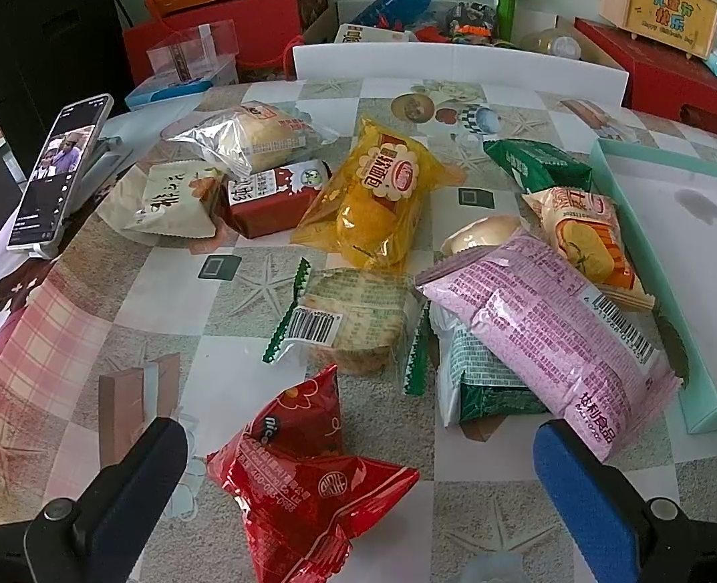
Question: Give the range difference of the surface at x=464, y=24 relative to the surface at x=579, y=72. (Unit: m)
Answer: 0.161

Question: Give the range difference of the surface at x=389, y=117 relative to the surface at x=249, y=307. (Unit: m)
Answer: 0.124

Question: Give the range difference of the surface at x=640, y=262 relative to the surface at x=290, y=521. (Unit: m)
Answer: 0.098

